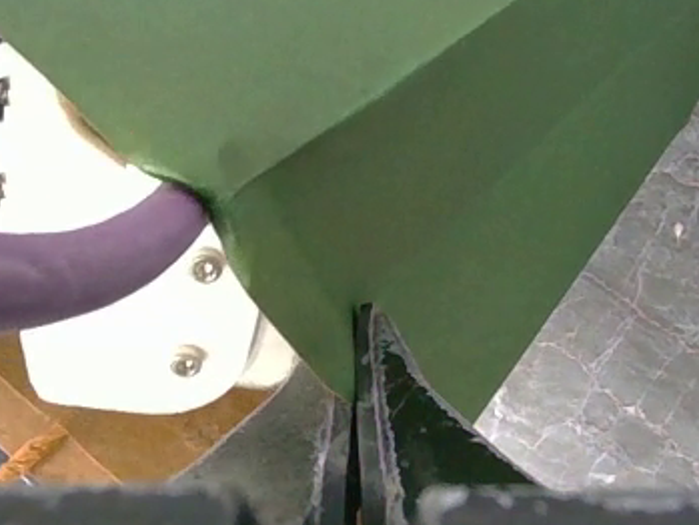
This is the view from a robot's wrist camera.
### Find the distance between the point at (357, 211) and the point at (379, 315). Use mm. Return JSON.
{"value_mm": 26}

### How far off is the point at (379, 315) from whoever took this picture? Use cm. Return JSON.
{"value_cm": 13.9}

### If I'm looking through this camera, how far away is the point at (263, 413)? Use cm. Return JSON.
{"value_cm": 10.0}

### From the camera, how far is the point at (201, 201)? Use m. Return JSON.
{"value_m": 0.097}

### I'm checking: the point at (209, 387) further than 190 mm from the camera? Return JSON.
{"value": false}

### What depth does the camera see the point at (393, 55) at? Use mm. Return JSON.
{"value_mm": 112}

